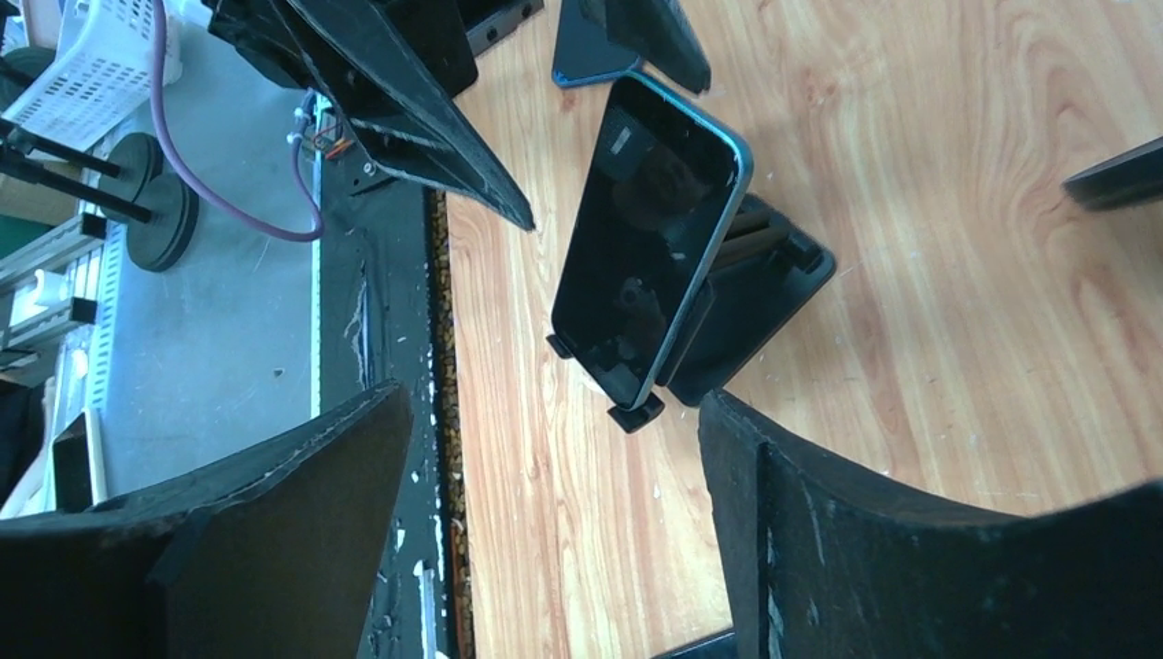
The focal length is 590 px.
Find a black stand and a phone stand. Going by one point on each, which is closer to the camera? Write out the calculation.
Black stand: at (143, 198), depth ≈ 65.9 cm
Phone stand: at (772, 267), depth ≈ 32.5 cm
Comparison: 32.5 < 65.9
Closer: phone stand
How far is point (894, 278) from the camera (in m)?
0.302
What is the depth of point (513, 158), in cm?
44.0
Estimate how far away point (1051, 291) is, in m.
0.269
